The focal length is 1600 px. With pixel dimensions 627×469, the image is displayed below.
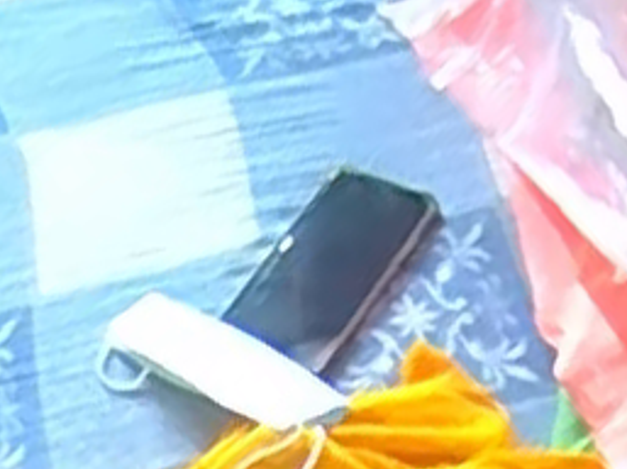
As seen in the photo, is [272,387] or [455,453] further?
[272,387]

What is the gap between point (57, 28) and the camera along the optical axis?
1.22 metres

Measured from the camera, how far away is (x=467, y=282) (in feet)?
3.29

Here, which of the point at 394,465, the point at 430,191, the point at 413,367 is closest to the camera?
the point at 394,465

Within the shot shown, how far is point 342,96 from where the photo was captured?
1.12 meters

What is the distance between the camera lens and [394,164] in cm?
107.6

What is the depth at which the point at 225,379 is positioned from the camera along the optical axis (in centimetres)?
95.8

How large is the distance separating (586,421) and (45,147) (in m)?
0.46

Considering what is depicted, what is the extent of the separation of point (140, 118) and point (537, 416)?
15.05 inches

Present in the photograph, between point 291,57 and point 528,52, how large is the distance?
225mm

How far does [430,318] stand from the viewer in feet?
3.21

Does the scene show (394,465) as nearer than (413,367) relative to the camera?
Yes

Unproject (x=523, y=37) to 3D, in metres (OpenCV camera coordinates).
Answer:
(0.132, -0.123, 1.010)

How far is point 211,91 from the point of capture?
114.7 cm

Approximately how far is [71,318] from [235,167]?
155mm

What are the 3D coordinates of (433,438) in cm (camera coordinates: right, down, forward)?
(6.4, 11.0, 85.4)

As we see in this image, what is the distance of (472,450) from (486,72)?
293 millimetres

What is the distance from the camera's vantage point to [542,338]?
946 mm

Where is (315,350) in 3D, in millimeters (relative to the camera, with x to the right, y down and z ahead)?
(2, 71, 972)

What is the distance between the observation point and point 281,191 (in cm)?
106.5

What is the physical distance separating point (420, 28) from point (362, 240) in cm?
21.4

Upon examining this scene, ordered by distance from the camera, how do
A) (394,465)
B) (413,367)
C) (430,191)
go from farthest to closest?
(430,191) → (413,367) → (394,465)
